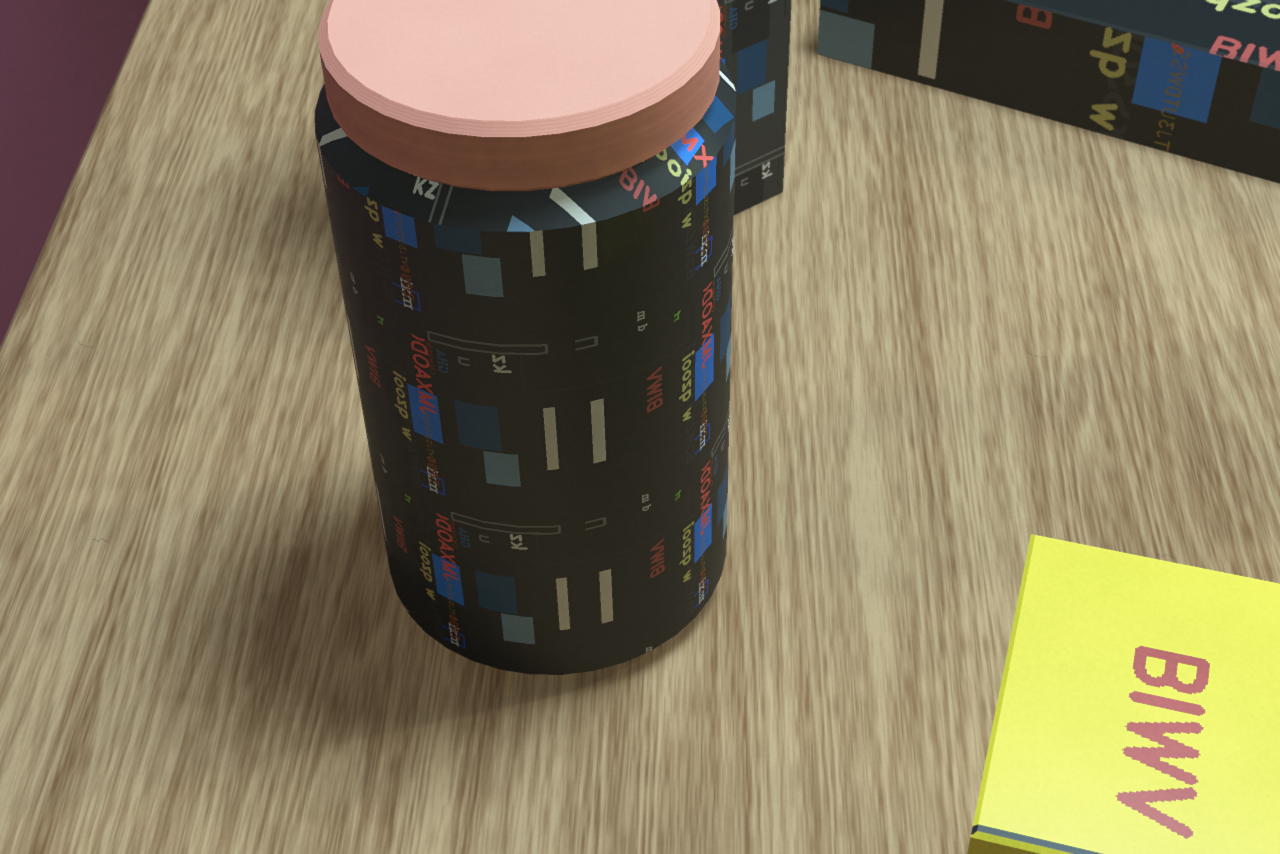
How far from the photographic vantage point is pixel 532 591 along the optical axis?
39.4 centimetres

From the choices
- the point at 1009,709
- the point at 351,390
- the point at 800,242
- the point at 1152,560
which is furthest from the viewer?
the point at 800,242

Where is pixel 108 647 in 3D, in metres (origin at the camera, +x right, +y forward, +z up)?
(-0.124, 0.430, -0.052)

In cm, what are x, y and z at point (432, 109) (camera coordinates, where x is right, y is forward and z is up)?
(-3.6, 31.9, 5.5)

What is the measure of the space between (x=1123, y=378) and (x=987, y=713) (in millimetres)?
121

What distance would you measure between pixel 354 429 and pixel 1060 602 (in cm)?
22.9

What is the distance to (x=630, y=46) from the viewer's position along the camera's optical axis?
0.332 m

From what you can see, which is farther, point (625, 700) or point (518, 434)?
point (625, 700)

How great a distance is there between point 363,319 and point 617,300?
0.055m

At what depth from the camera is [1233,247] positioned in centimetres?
52.8

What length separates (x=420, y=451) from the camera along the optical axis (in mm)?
375

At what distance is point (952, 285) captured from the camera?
0.519 m

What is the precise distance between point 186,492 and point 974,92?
0.279m

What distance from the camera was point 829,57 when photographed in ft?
1.976

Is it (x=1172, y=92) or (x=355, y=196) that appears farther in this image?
(x=1172, y=92)

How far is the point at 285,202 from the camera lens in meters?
0.552

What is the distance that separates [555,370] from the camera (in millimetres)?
350
